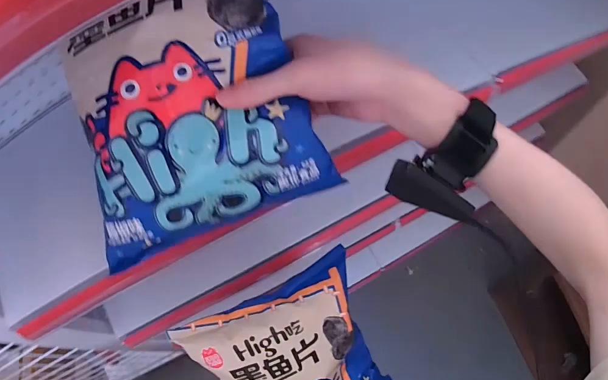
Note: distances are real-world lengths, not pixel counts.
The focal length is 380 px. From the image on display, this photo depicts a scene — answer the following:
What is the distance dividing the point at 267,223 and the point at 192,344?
12.71 inches

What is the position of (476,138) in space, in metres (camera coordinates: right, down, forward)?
(0.117, -0.038, 0.236)

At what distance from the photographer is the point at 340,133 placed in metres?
0.418

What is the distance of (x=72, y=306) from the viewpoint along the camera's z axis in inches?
13.64

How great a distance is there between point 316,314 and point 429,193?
0.612 feet

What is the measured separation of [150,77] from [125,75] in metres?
0.018

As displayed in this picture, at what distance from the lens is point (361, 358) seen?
17.01 inches

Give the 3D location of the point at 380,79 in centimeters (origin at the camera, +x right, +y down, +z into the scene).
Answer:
(5.1, -7.4, 24.2)

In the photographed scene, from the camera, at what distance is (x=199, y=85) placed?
0.813ft

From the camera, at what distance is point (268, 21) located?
10.26 inches

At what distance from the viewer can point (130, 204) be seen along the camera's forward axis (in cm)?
25.2

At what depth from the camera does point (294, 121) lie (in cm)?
27.3

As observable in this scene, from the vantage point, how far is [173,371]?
1.336 meters

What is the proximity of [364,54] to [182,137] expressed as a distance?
0.442ft

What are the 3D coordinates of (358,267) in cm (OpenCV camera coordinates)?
(19.8, 27.6, 132.6)

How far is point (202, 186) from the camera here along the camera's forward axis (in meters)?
0.256
